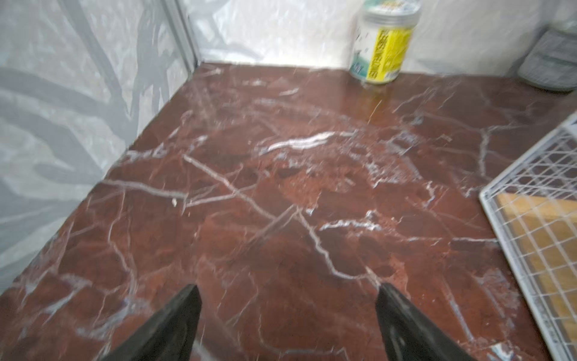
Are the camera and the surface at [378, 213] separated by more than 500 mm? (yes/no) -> No
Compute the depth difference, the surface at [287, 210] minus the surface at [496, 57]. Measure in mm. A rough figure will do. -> -141 mm
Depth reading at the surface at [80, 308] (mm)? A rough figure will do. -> 154 mm
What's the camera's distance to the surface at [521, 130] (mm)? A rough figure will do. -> 257 mm
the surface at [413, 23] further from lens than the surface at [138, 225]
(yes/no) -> Yes
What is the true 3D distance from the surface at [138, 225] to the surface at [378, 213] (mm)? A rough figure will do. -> 230 mm
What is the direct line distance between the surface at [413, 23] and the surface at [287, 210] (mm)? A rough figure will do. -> 298 mm
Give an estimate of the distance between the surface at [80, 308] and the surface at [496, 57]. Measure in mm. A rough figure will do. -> 613 mm
